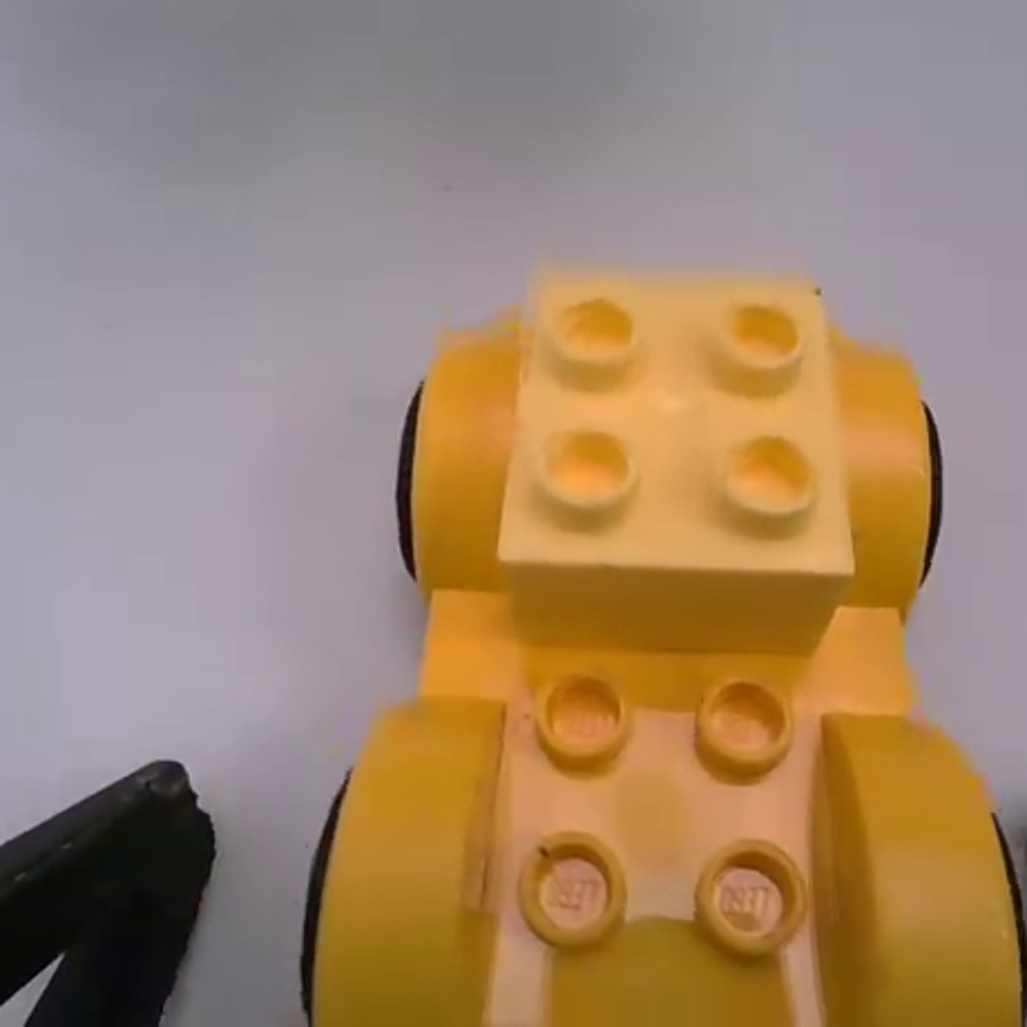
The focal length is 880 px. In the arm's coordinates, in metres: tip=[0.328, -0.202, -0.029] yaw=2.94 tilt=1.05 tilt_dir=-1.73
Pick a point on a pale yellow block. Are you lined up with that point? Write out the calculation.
Pale yellow block: at (675, 467)
Going straight down, the gripper lands at: (617, 815)
Error right in the image ≈ 0.008 m
Error up in the image ≈ 0.025 m
Image right, in the arm's axes = (cos(yaw), sin(yaw)) = (cos(2.94), sin(2.94)) = (-0.980, 0.200)
Image up, in the arm's axes = (-sin(yaw), cos(yaw)) = (-0.200, -0.980)
Move = error right × image right + error up × image up = 0.008 × (-0.980, 0.200) + 0.025 × (-0.200, -0.980) = (-0.013, -0.023) m
Target = tip + move = (0.328, -0.202) + (-0.013, -0.023) = (0.315, -0.225) m
Distance to move = √((-0.013)² + (-0.023)²) = 0.026 m
Lined up (within 0.02 m)? 0.026 ≥ 0.02, so no
